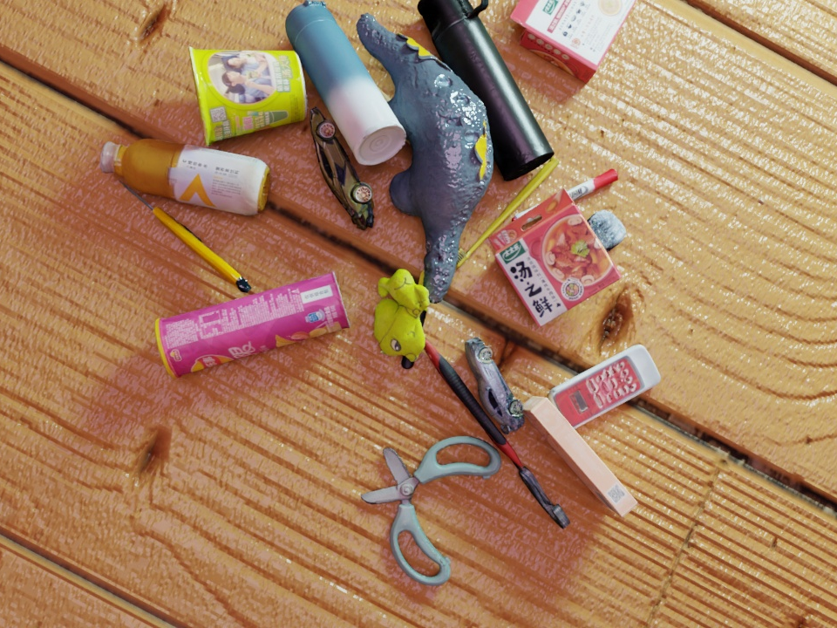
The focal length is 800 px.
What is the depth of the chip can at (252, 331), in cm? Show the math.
Edges: (157, 348), (342, 297)
Real span parallel to the image plane: about 22.1 cm
Apparent span = sqrt((342 - 157)^2 + (348 - 297)^2) = 192 px
Distance from the camera = focal length * real span / apparent span = 800 * 22.1 / 192 = 92.1 cm
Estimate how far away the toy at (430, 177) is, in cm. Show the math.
Edges: (376, 20), (432, 302)
Real span parallel to the image plane: about 33.8 cm
Apparent span = sqrt((432 - 376)^2 + (302 - 20)^2) = 288 px
Distance from the camera = focal length * real span / apparent span = 800 * 33.8 / 288 = 93.9 cm
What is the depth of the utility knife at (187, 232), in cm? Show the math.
Edges: (123, 182), (249, 291)
Real span parallel to the image plane: about 19.6 cm
Apparent span = sqrt((249 - 123)^2 + (291 - 182)^2) = 167 px
Distance from the camera = focal length * real span / apparent span = 800 * 19.6 / 167 = 93.9 cm
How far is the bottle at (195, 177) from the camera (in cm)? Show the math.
Edges: (100, 156), (268, 190)
Real span parallel to the image plane: about 20.1 cm
Apparent span = sqrt((268 - 100)^2 + (190 - 156)^2) = 171 px
Distance from the camera = focal length * real span / apparent span = 800 * 20.1 / 171 = 94.0 cm
